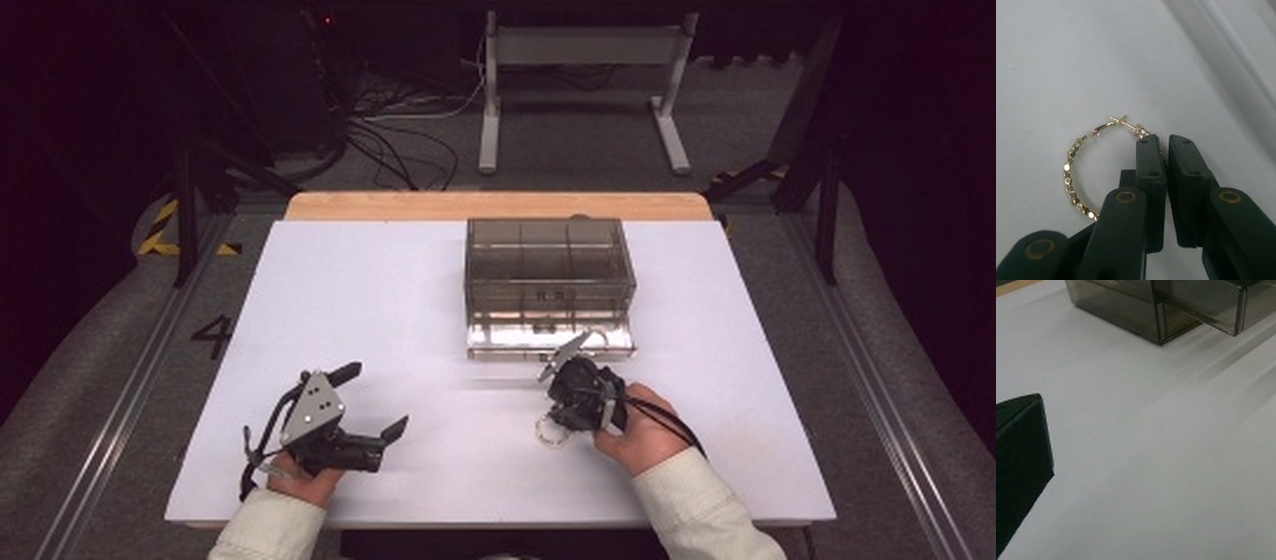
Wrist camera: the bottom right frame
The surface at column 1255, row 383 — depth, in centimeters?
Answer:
~21.3 centimeters
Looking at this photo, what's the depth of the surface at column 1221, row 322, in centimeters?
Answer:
~20.1 centimeters
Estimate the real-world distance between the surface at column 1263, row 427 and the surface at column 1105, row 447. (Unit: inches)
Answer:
~3.6 inches
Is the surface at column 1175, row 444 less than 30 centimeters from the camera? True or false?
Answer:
true
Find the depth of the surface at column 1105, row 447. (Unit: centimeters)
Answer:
~19.4 centimeters
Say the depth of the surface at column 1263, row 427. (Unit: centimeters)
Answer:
~18.2 centimeters
